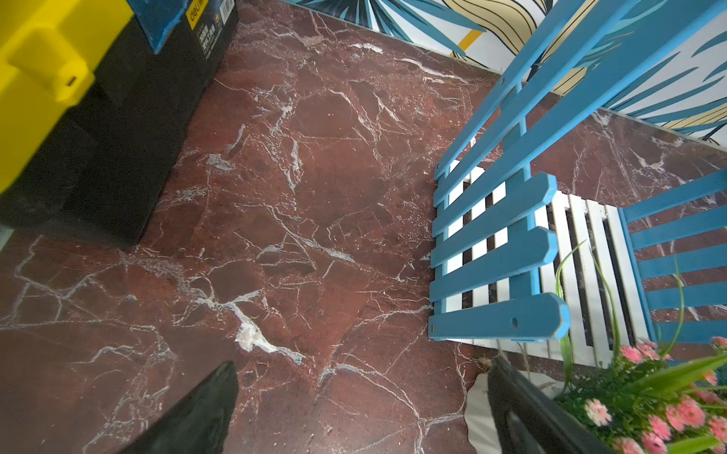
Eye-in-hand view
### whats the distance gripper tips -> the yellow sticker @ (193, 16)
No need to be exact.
0.35 m

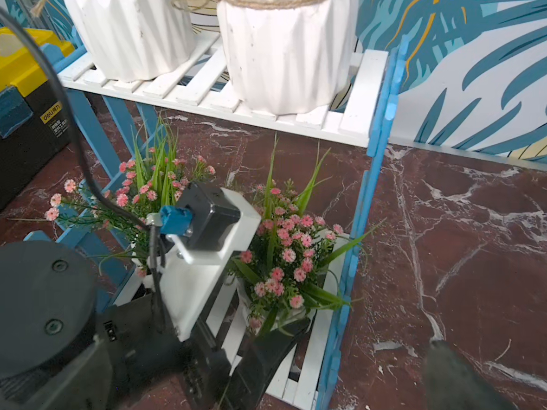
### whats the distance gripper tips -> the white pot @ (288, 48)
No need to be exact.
0.15 m

